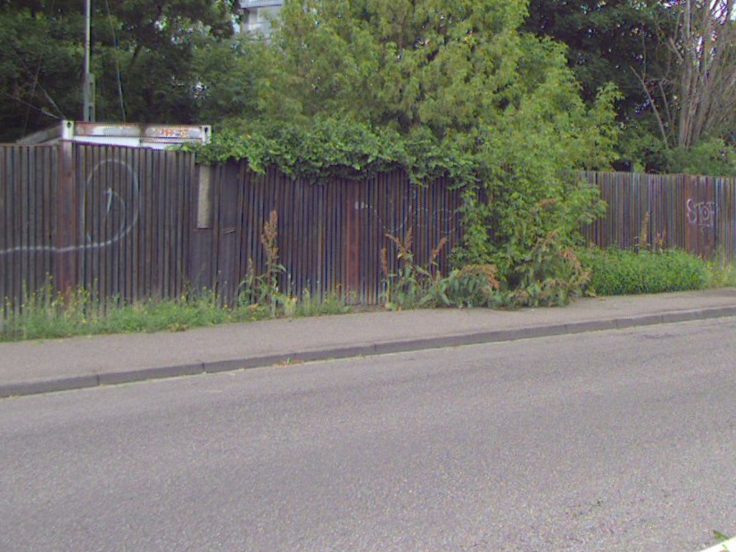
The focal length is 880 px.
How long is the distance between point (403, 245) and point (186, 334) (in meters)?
4.21

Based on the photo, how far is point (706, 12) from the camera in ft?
60.8

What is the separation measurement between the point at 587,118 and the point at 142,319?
9.74m

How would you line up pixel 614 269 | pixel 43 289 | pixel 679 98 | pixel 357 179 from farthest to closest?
pixel 679 98 → pixel 614 269 → pixel 357 179 → pixel 43 289

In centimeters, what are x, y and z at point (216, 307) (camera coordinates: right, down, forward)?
(-185, 36, 1075)

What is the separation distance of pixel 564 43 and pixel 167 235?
1212 cm

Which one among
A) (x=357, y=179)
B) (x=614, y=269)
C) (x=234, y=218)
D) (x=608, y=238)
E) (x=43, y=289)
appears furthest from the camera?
(x=608, y=238)

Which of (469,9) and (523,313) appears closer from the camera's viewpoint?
(523,313)

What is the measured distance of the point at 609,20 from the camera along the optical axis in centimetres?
2067

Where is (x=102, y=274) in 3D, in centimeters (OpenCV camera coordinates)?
(-309, -2, 1023)

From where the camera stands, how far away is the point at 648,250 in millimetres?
15779

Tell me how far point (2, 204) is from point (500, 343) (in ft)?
18.3

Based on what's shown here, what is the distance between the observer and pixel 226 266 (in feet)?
36.8

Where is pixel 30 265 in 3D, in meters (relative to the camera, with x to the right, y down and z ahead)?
(-3.72, -0.12, 9.70)

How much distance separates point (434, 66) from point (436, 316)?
244 inches

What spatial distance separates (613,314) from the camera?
1181 centimetres

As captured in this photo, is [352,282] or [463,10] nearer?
[352,282]

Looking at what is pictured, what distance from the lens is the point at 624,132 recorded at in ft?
61.9

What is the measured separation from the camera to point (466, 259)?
43.5 ft

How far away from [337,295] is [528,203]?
3.28 metres

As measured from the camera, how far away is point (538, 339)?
10.0 m

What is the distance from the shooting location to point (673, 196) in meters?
16.9

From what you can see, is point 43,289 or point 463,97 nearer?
point 43,289
